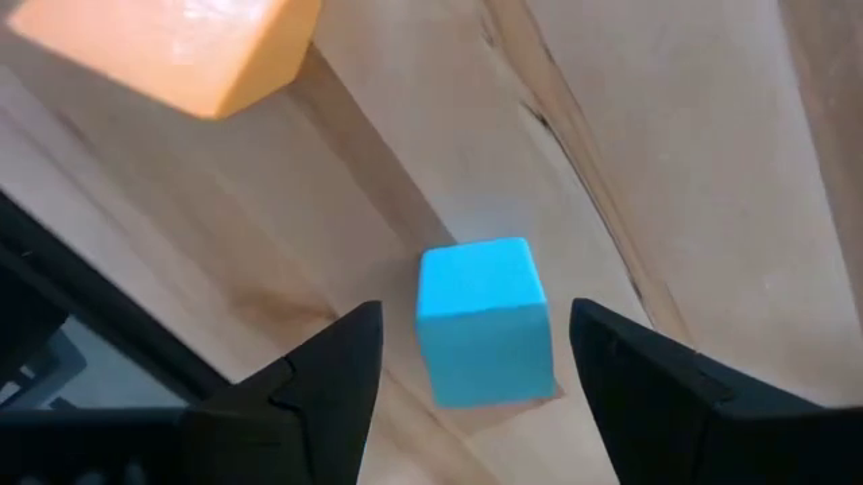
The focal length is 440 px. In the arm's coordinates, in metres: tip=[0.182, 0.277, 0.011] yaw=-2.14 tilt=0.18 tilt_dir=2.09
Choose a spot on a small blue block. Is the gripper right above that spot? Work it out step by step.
Small blue block: at (482, 321)
Spot straight below the gripper: (483, 319)
Offset right in the image ≈ 0.000 m
Offset up in the image ≈ 0.008 m
Image right, in the arm's axes = (cos(yaw), sin(yaw)) = (cos(-2.14), sin(-2.14)) = (-0.539, -0.842)
Image up, in the arm's axes = (-sin(yaw), cos(yaw)) = (0.842, -0.539)
Move = offset right × image right + offset up × image up = 0.000 × (-0.539, -0.842) + 0.008 × (0.842, -0.539) = (0.007, -0.004) m
Goal = tip + move = (0.182, 0.277) + (0.007, -0.004) = (0.189, 0.273) m
Distance to move = √(0.007² + (-0.004)²) = 0.008 m
Lined up (within 0.02 m)? 0.008 < 0.02, so yes
